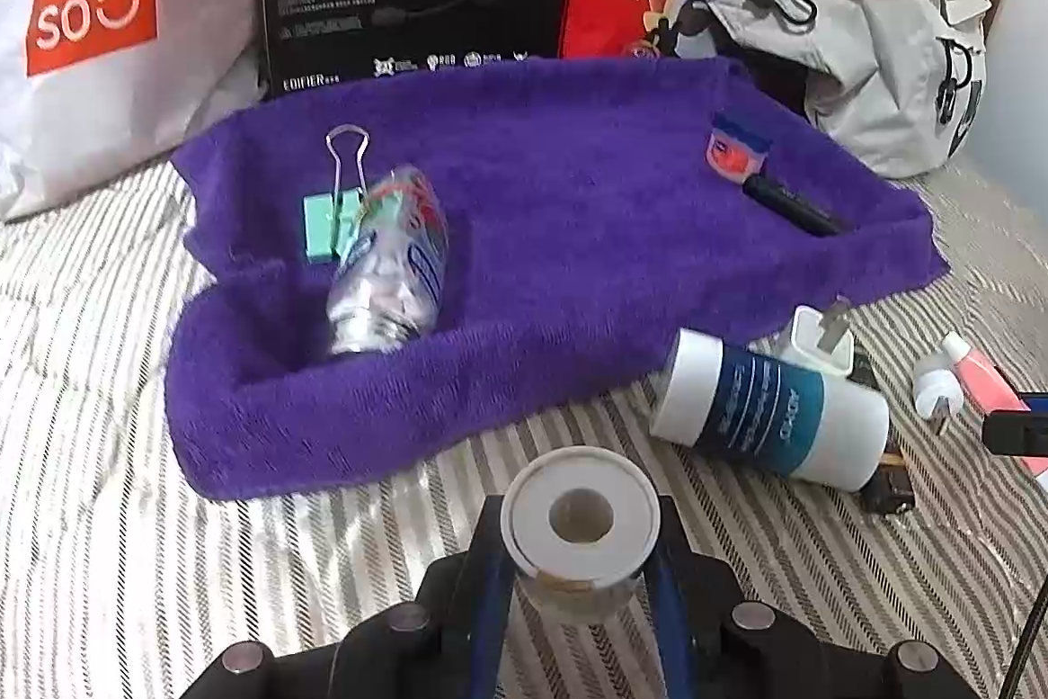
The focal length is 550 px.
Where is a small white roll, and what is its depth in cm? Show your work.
Position in the image: (582, 517)
Edges: (504, 497), (644, 562)
Size in the image = √((644 − 504)² + (562 − 497)²) = 154 px
Actual size ≈ 2.9 cm
Depth = focal length × actual size ÷ size in the image = 550 × 2.9 ÷ 154 = 10.4 cm
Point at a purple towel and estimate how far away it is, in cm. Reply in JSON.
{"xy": [587, 216], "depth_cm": 25.0}
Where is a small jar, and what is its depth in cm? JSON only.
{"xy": [735, 153], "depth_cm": 28.4}
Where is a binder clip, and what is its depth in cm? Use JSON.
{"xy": [335, 207], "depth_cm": 20.4}
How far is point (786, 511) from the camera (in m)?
0.17
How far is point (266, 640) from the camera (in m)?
0.12
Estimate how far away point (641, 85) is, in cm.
33.4
